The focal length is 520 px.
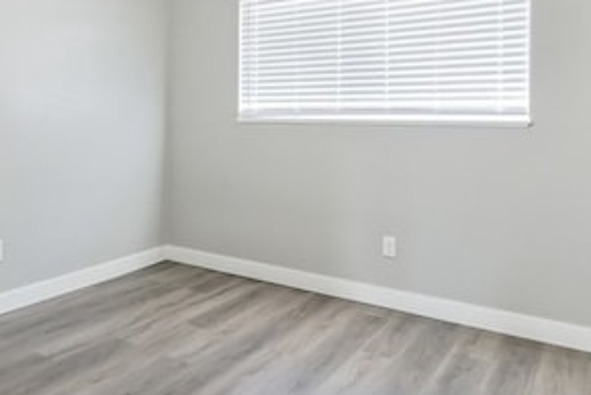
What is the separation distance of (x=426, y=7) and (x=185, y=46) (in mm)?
1864

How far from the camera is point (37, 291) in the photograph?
3.21 m

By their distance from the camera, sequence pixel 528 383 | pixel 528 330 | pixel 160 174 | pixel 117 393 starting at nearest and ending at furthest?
1. pixel 117 393
2. pixel 528 383
3. pixel 528 330
4. pixel 160 174

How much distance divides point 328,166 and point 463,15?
1234 mm

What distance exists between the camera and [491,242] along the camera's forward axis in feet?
10.7

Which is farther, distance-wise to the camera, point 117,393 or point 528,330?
point 528,330

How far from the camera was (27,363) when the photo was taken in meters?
2.46

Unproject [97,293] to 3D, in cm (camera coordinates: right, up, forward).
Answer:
(-137, -65, 345)

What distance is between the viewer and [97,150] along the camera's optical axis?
3538 millimetres

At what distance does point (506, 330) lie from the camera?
329cm

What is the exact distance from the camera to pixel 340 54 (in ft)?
11.7

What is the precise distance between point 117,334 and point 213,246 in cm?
140

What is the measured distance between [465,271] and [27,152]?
2.73 m

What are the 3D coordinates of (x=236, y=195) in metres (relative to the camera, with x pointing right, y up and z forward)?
(-0.50, 0.03, 4.02)

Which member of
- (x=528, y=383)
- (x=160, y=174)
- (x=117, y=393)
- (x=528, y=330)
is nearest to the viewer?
(x=117, y=393)

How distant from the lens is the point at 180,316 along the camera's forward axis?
10.4 feet

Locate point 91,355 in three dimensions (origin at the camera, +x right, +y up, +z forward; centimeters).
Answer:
(-106, -79, 260)

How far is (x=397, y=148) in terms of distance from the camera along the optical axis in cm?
343

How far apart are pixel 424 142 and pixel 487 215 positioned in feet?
1.75

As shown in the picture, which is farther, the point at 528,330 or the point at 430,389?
the point at 528,330

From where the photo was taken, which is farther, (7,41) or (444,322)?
(444,322)

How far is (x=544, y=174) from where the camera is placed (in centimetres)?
311

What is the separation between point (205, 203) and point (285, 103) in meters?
1.04
